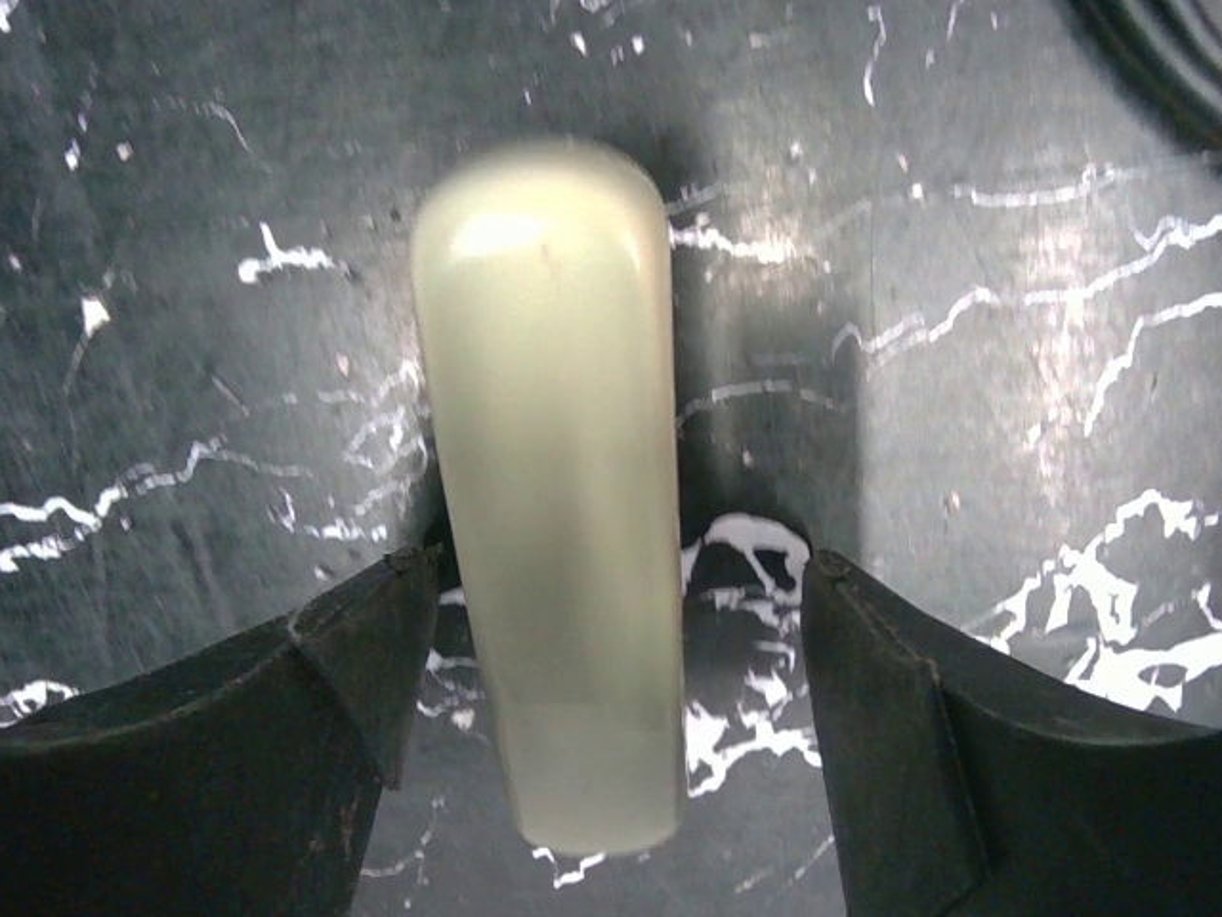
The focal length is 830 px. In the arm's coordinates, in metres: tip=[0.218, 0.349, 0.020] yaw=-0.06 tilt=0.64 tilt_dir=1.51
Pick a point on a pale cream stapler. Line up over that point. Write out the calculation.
Pale cream stapler: pixel (550, 478)
Spot straight below the gripper: (612, 564)
Gap right in the picture: about -0.006 m
Gap up in the picture: about 0.024 m
Picture right, in the arm's axes = (cos(yaw), sin(yaw)) = (cos(-0.06), sin(-0.06)) = (0.998, -0.060)
Picture up, in the arm's axes = (-sin(yaw), cos(yaw)) = (0.060, 0.998)
Move = gap right * picture right + gap up * picture up = -0.006 * (0.998, -0.060) + 0.024 * (0.060, 0.998) = (-0.005, 0.024) m
New position = tip + move = (0.218, 0.349) + (-0.005, 0.024) = (0.213, 0.373) m
Distance to move = sqrt((-0.005)^2 + 0.024^2) = 0.025 m
Already lined up (within 0.02 m)? 0.025 >= 0.02, so no
